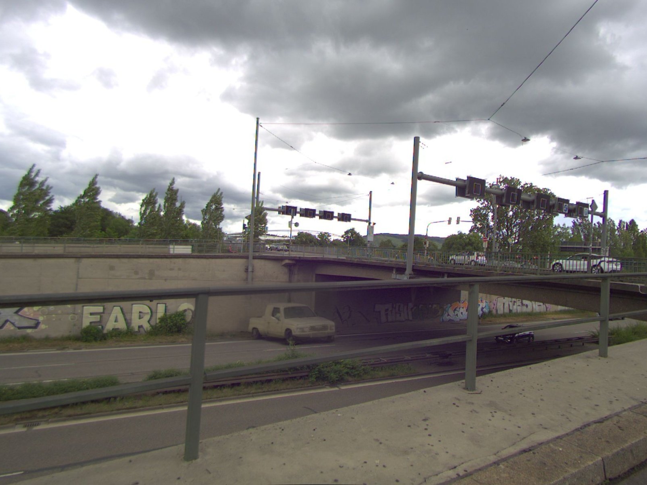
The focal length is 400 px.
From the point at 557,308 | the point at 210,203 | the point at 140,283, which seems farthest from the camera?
the point at 557,308

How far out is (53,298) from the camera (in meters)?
27.9

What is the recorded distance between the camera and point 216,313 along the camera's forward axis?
33.8 m

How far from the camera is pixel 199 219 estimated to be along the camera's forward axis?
147 ft

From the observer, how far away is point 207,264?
33483mm

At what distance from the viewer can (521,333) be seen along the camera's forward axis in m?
36.4

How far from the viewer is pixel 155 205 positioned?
47.8 meters

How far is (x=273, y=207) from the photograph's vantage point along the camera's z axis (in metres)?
55.4

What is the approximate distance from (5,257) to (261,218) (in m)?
30.7

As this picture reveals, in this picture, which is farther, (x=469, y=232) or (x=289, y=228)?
(x=469, y=232)

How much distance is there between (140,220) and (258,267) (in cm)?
1492

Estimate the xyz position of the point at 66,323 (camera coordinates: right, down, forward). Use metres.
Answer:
(-18.44, 5.57, 28.26)

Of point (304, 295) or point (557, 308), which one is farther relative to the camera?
point (557, 308)

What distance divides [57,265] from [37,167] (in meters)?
13.4

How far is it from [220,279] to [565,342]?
31113 millimetres

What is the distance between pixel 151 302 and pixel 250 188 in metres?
12.3

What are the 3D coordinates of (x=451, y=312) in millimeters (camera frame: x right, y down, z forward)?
(15724, 8285, 49283)

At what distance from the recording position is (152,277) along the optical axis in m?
31.2

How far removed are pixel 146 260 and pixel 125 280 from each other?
7.01ft

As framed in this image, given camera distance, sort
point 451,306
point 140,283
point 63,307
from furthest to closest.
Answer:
1. point 451,306
2. point 140,283
3. point 63,307

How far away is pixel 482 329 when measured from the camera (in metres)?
41.5

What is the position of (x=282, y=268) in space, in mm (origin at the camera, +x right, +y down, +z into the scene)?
(-3809, 2333, 37086)

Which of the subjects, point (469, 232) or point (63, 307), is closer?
point (63, 307)
